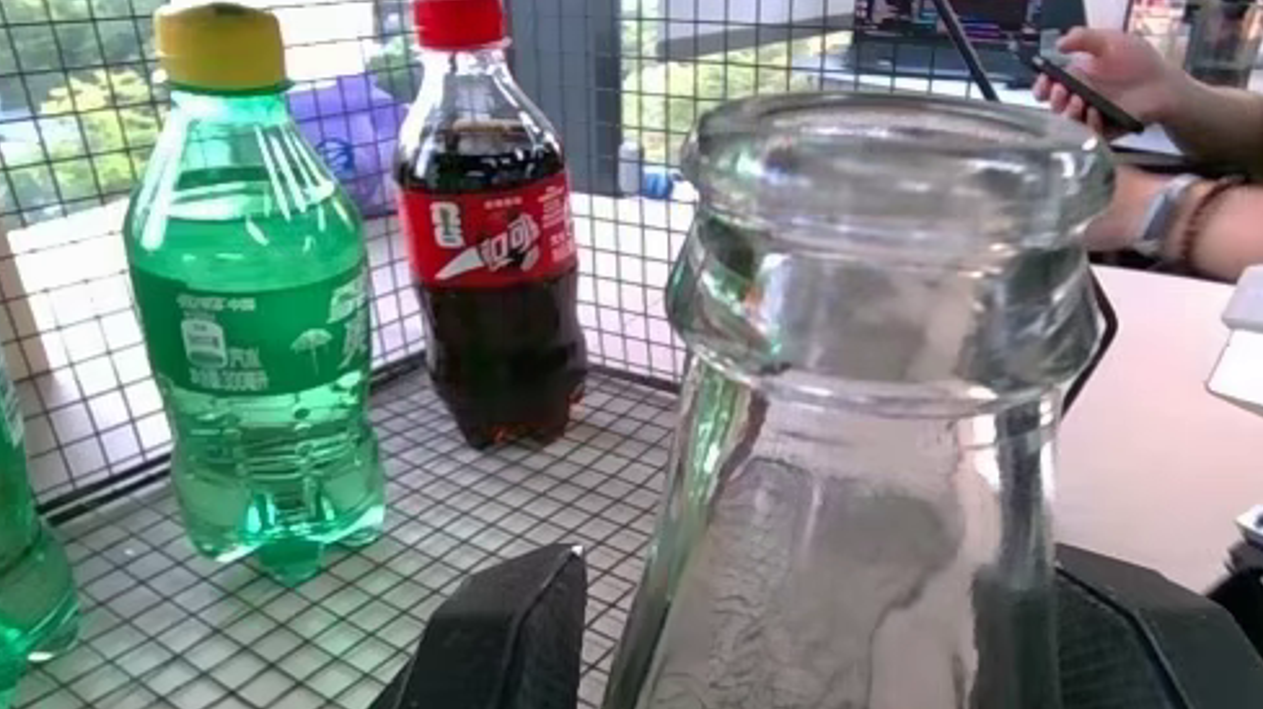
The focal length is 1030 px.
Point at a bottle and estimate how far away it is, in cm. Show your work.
Position in the image: (239, 231)
Opposite edges: (197, 7), (311, 576)
Size in pixels = √((311 - 197)² + (576 - 7)²) = 580 px
Physical size ≈ 15.8 cm
Distance from the camera = focal length × physical size / size in pixels = 1030 × 15.8 / 580 = 28.1 cm
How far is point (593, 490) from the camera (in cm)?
36.0
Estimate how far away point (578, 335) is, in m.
0.386
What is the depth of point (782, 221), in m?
0.075
